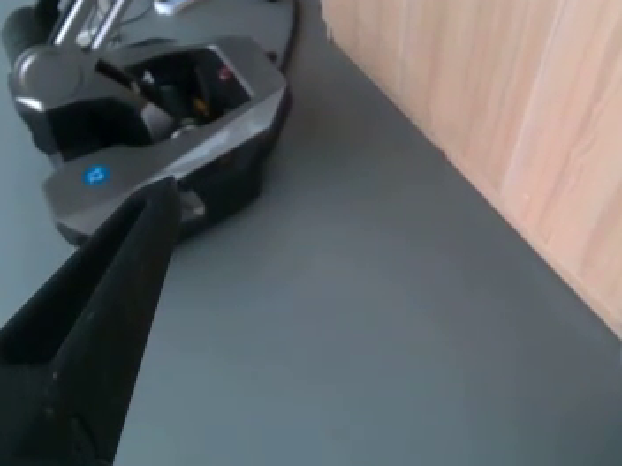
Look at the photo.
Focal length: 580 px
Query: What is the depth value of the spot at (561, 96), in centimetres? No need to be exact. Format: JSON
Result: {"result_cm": 90}
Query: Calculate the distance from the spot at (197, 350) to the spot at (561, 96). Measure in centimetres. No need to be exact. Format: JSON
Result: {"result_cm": 75}
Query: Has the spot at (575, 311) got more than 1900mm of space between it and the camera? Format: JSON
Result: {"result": false}
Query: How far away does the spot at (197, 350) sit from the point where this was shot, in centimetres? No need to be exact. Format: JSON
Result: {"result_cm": 106}
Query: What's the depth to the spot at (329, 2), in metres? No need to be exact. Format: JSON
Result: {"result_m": 1.43}
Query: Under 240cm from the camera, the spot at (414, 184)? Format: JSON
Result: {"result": true}
